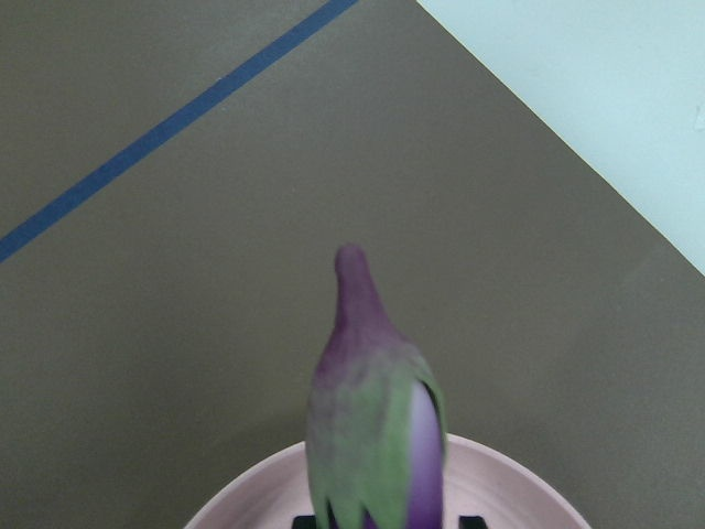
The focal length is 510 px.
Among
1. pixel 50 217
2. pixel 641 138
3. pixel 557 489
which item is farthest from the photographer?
pixel 641 138

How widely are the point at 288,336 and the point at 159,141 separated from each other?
0.119 meters

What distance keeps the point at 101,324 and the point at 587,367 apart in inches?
8.92

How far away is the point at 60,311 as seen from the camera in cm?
23.7

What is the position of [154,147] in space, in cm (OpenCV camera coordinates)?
(-9.9, -6.0, 25.7)

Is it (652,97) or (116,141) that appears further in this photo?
(652,97)

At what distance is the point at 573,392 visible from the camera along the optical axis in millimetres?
235

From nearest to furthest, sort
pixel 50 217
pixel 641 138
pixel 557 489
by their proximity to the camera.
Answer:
pixel 557 489, pixel 50 217, pixel 641 138

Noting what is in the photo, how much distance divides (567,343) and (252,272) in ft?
0.501

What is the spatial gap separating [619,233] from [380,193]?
12.0 centimetres

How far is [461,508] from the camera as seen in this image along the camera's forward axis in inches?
8.38

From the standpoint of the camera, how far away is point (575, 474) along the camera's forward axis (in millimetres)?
227

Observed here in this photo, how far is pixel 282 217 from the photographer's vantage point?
0.251m

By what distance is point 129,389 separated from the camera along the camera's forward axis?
9.06 inches

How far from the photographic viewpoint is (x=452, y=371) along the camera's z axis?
0.236m

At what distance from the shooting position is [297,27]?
276 millimetres

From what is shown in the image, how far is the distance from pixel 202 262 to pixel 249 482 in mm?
102

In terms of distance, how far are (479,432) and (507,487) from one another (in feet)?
0.092

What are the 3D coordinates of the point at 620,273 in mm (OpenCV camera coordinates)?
(131, 3, 249)

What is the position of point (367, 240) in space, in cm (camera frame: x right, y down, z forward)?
(0.7, -1.3, 25.0)

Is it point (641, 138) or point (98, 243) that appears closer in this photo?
point (98, 243)

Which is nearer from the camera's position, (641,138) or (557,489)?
(557,489)

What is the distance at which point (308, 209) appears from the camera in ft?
0.828
